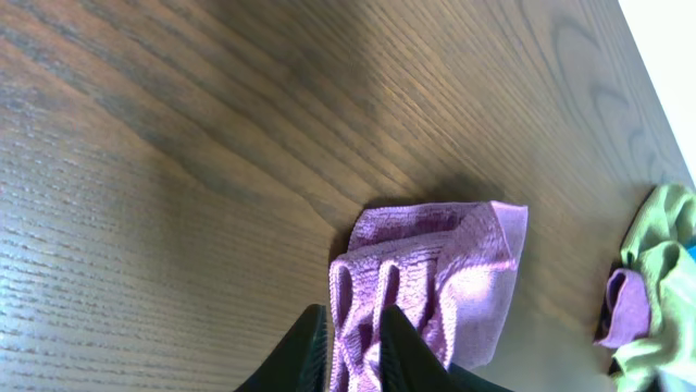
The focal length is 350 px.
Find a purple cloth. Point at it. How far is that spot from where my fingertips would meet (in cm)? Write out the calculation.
Where the fingertips would meet: at (347, 322), depth ≈ 9.5 cm
Purple cloth: at (624, 322), depth ≈ 45.9 cm
Ahead = object depth − fingertip depth = 45.9 − 9.5 = 36.4 cm
Right of the fingertips ≈ 36.2 cm
Down from the fingertips ≈ 13.2 cm
Distance = √(ahead² + right² + down²) = √(36.4² + 36.2² + 13.2²) = 53.0 cm
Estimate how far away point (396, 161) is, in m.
0.224
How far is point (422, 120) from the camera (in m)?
0.231
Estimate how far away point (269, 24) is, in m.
0.165
